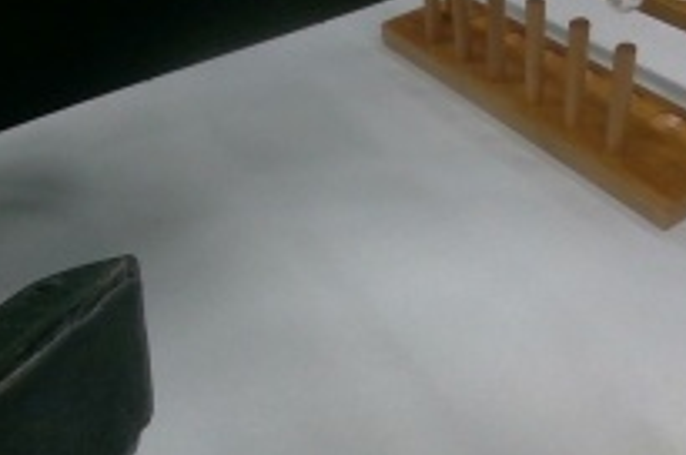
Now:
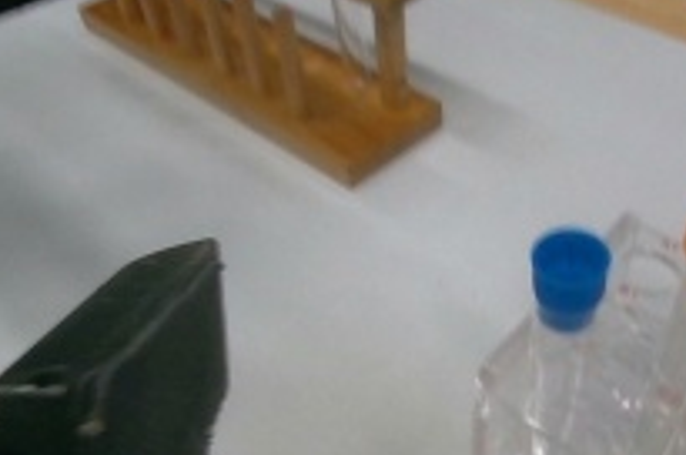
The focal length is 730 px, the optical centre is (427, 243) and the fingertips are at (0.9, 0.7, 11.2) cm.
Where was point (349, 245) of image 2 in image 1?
[667, 292]
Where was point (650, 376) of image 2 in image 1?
out of view
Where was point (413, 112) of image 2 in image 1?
out of view
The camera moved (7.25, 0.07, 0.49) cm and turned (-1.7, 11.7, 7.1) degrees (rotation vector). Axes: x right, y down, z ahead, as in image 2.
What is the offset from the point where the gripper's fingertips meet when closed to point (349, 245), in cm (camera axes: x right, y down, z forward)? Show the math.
Same point in image 1: (667, 292)
Lens distortion: small
Without the rotation = (667, 292) rotated by (1.7, -11.7, -7.1) degrees = (513, 249)
Shift in x = 513 - 349 = 164 px
Pixels from centre = 513 - 427 = 86 px
Depth = (focal length * move right - pixels from centre * move ahead) / shift = (730 * 7.25 - 86 * 0.49) / 164 = (5292.5 - 42.14) / 164 = 5250.36 / 164 = 32.0 cm
Right of the camera = (x - centre x) * depth / focal length = (349 - 427) * 32.0 / 730 = -3.4 cm
Down from the camera = (y - centre y) * depth / focal length = (245 - 243) * 32.0 / 730 = 0.1 cm
From the fingertips = (right, down, depth) - fingertips = (-3.4, 0.1, 32.0) - (0.9, 0.7, 11.2) = (-4.3, -0.6, 20.8) cm
Between the fingers? no
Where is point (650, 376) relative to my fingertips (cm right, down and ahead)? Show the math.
Same point in image 1: out of view, so can't triangulate
Depth by eye: about 18.5 cm
Right of the camera = (x - centre x) * depth / focal length = (650 - 427) * 18.5 / 730 = 5.7 cm
Down from the camera = (y - centre y) * depth / focal length = (376 - 243) * 18.5 / 730 = 3.4 cm
From the fingertips = (right, down, depth) - fingertips = (5.7, 3.4, 18.5) - (0.9, 0.7, 11.2) = (4.8, 2.7, 7.3) cm
Between the fingers? no
